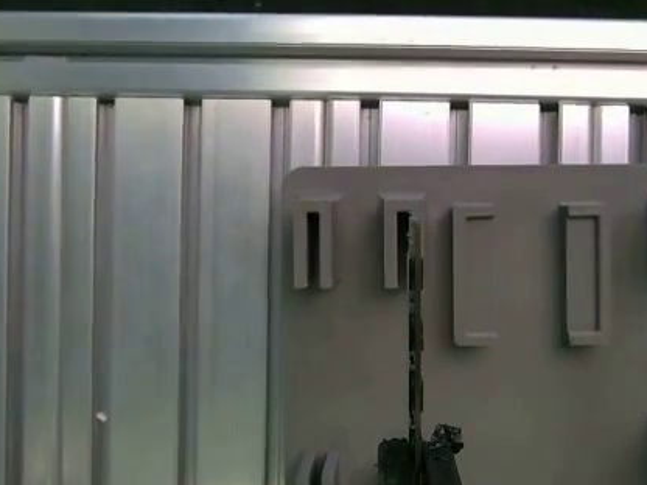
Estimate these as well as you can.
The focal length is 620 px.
1. In three-dimensional space, how far apart are the point at (x=216, y=56) and the point at (x=585, y=311)? Report lengths in cm.
19.6 cm
2. Where along the depth axis is the point at (x=585, y=311), counting from the camera? Report lengths in cm.
24.9 cm
3. I need to know: is the point at (x=14, y=372) nearer the camera than the point at (x=420, y=8) is?
Yes
4. I'd like to know the distance between the point at (x=515, y=252) and the point at (x=335, y=28). Report lengths in cm.
12.5 cm
5. In the actual world, the point at (x=66, y=432) is how far from the point at (x=420, y=8)? Report lengths in cm.
95.8 cm
6. Estimate how far from the lens the point at (x=216, y=56) is. Report lengths in cm.
28.0 cm
